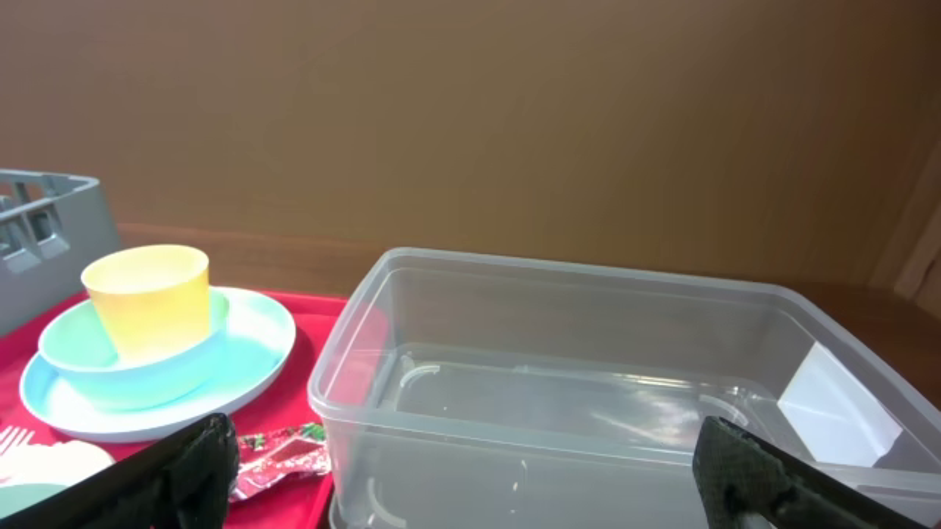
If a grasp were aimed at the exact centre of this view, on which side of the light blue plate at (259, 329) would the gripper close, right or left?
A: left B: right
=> B: right
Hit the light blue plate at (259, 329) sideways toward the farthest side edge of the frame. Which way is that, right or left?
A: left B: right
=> B: right
